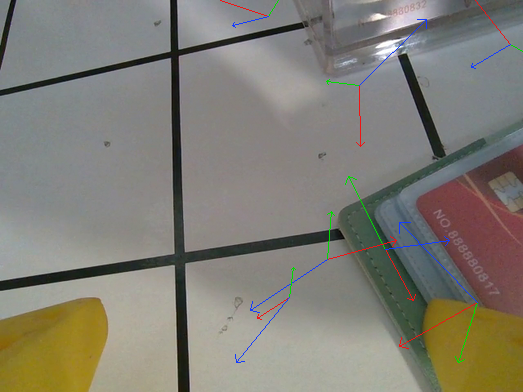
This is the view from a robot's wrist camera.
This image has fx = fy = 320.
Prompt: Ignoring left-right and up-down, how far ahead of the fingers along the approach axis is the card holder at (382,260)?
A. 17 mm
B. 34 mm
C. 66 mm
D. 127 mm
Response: A. 17 mm

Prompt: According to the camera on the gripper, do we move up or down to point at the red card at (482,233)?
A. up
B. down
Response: A. up

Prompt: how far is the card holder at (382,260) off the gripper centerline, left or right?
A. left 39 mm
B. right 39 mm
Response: B. right 39 mm

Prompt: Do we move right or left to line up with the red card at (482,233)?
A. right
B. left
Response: A. right

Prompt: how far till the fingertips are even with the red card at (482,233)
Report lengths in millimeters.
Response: 10 mm

